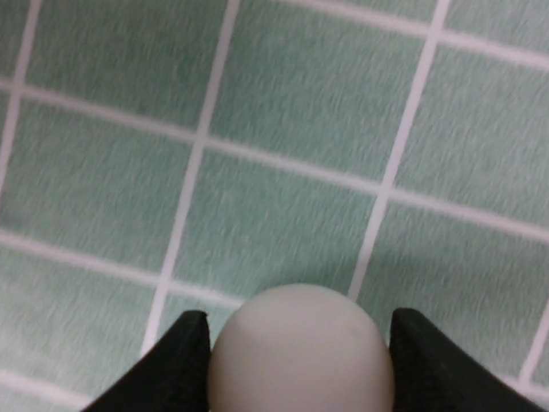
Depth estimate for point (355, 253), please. ~5.2 inches
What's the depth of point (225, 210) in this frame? ~5.2 inches
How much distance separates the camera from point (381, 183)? ~5.1 inches
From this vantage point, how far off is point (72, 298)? ~5.4 inches
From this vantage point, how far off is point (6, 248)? ~5.4 inches
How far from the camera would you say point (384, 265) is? ~5.2 inches
